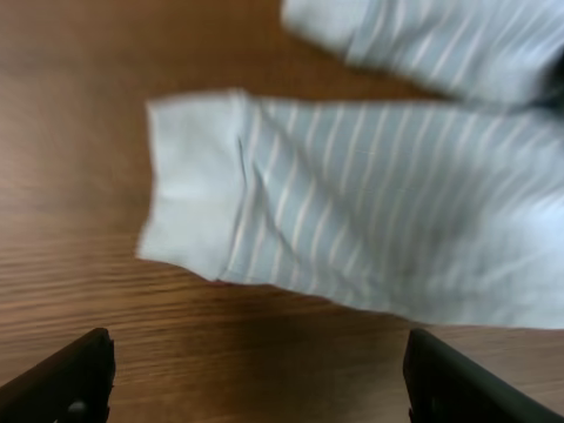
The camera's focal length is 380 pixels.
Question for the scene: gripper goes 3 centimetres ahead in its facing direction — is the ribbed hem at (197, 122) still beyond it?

Yes.

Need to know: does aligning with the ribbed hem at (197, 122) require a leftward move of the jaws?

Yes.

